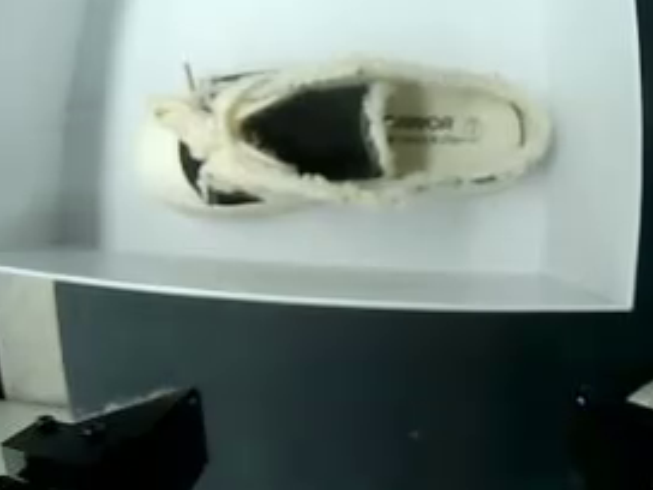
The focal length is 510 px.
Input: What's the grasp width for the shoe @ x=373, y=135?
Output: 7.4 centimeters
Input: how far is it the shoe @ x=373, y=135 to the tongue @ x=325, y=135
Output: 3.5 centimeters
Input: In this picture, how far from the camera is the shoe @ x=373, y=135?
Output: 26.1 centimeters
